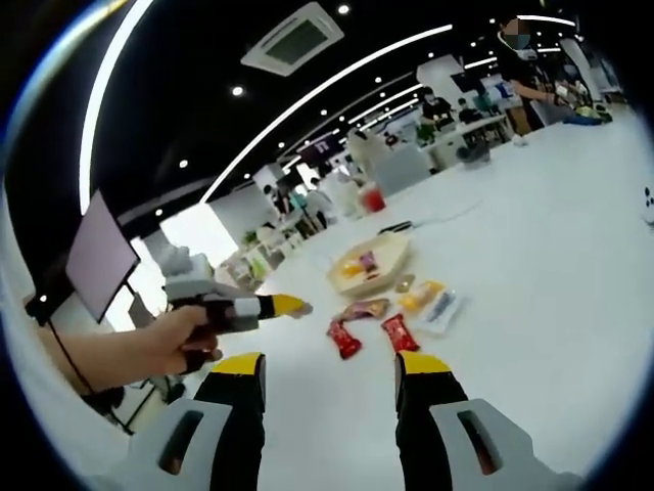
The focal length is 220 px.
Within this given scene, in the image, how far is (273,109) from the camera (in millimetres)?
3322

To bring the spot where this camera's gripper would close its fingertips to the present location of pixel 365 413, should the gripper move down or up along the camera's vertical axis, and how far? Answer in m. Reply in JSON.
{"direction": "down", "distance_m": 0.125}

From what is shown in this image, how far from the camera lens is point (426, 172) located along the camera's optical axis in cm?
144.4

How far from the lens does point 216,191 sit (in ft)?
16.261

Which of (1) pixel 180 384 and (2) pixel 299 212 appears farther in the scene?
(2) pixel 299 212

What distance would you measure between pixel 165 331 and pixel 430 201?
763 millimetres

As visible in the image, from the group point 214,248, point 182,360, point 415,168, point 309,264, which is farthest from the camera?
point 214,248

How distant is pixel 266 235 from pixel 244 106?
228.9 cm

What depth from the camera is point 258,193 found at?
5.589 meters

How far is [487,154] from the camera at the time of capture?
0.606 metres

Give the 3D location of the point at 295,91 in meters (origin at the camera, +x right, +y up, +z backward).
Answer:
(-0.642, 2.934, -3.078)

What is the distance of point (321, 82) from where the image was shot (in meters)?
2.903

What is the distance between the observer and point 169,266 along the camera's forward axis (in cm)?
21.3

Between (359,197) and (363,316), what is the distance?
691mm

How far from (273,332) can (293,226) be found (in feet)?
11.569

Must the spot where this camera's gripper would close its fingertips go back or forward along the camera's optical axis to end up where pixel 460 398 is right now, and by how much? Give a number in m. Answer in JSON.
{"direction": "back", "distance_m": 0.070}

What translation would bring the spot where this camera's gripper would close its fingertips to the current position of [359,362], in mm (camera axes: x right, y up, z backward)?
(28, -97, -147)

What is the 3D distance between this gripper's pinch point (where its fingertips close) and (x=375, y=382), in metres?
0.151

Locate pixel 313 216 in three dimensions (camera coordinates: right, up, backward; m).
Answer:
(-0.359, 0.741, -4.239)

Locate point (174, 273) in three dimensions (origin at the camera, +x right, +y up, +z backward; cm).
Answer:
(-19.3, -2.4, -21.5)

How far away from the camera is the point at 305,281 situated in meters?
0.696

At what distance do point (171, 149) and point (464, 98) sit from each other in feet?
19.011

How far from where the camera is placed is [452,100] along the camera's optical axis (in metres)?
3.505

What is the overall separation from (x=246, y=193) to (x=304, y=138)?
7.009 ft

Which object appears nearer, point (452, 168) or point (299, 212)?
point (452, 168)

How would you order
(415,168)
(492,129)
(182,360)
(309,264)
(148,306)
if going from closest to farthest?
(182,360), (309,264), (415,168), (492,129), (148,306)

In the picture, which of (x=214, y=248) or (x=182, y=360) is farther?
(x=214, y=248)
